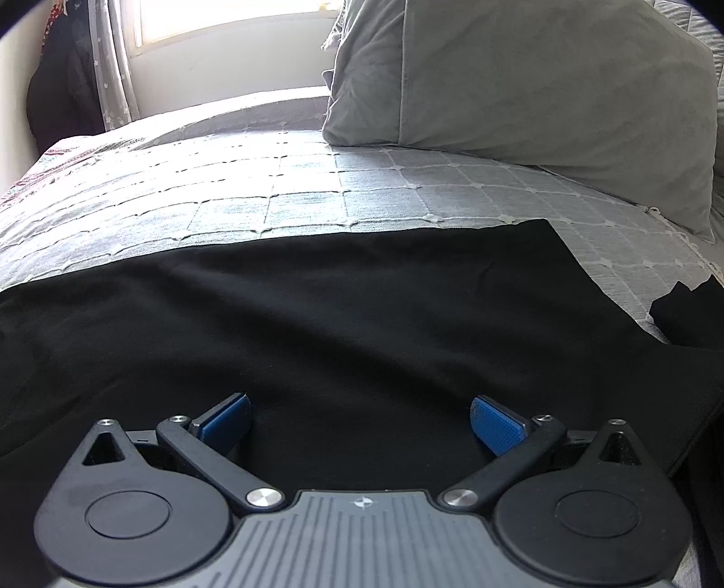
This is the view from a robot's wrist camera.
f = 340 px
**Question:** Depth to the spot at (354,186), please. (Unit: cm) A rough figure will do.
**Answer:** 32

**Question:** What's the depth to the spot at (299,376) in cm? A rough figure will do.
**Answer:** 15

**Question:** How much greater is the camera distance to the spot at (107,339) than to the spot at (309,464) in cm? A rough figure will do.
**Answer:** 4

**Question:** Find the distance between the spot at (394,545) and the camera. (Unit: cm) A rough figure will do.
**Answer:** 4

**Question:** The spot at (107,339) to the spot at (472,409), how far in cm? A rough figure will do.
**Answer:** 21

